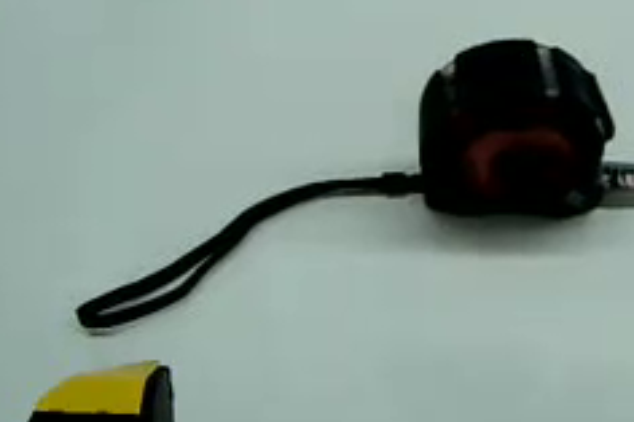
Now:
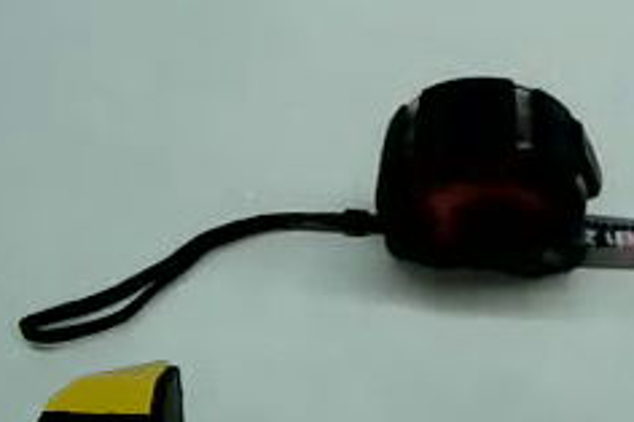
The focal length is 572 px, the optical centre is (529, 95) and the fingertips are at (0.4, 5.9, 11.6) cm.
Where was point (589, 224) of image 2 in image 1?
[604, 168]
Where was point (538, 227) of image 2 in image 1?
[565, 168]
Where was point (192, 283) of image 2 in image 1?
[245, 253]
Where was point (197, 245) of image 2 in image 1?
[247, 218]
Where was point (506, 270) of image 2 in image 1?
[535, 212]
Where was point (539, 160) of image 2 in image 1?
[565, 105]
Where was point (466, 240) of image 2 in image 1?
[503, 185]
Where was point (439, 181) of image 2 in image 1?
[476, 133]
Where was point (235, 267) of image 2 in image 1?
[285, 234]
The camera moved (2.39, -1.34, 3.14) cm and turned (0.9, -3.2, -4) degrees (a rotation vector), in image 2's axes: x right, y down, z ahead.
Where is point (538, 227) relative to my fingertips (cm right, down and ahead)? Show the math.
Match in image 1: (565, 168)
Lens distortion: small
With the camera's turn undone = (565, 168) rotated by (-0.9, 3.2, 4) degrees = (592, 181)
Shift in x = 592 - 538 = 54 px
Pixels from centre = 592 - 529 = 63 px
Depth = (focal length · move right - pixels from centre · move ahead) / shift = (572 · 2.39 - 63 · 3.14) / 54 = (1367.08 - 197.82) / 54 = 1169.26 / 54 = 21.7 cm
Right of the camera = (x - centre x) · depth / focal length = (538 - 529) · 21.7 / 572 = 0.3 cm
Down from the camera = (y - centre y) · depth / focal length = (227 - 95) · 21.7 / 572 = 5.0 cm
From the fingertips = (right, down, depth) - fingertips = (0.3, 5.0, 21.7) - (0.4, 5.9, 11.6) = (-0.1, -0.9, 10.1) cm
Would the fingertips close on that exact spot? no
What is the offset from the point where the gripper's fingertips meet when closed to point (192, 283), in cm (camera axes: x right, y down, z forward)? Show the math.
Match in image 1: (245, 253)
Lens distortion: too large to triangulate
Depth by eye ≈ 21.4 cm
Right of the camera ≈ -15.1 cm
Down from the camera ≈ 8.4 cm
From the fingertips = (right, down, depth) - fingertips = (-15.1, 8.4, 21.4) - (0.4, 5.9, 11.6) = (-15.5, 2.5, 9.8) cm
Would the fingertips close on that exact spot? no
